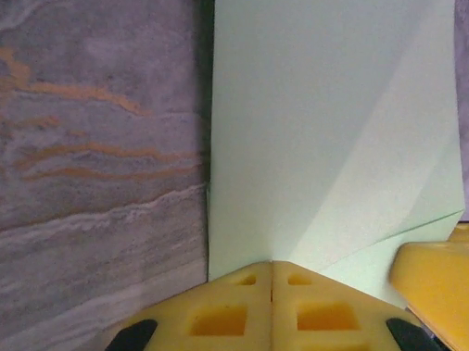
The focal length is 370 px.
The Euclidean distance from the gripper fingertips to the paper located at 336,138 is 4 cm.
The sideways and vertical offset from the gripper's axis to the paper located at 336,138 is 2 cm right and 3 cm up.
